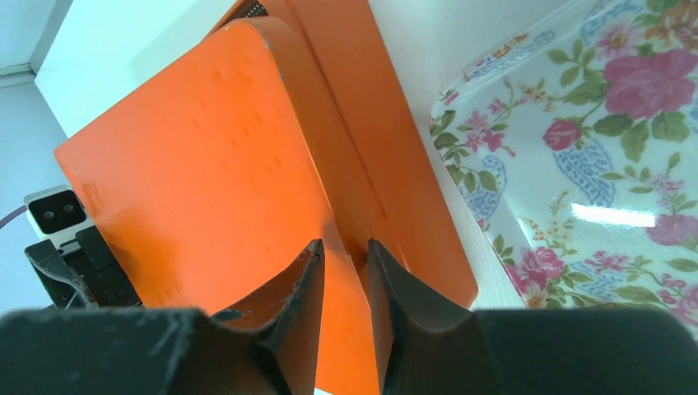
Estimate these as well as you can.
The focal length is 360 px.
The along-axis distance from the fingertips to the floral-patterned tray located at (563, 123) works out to 0.033 m.
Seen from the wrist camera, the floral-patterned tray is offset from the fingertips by 0.088 m right.
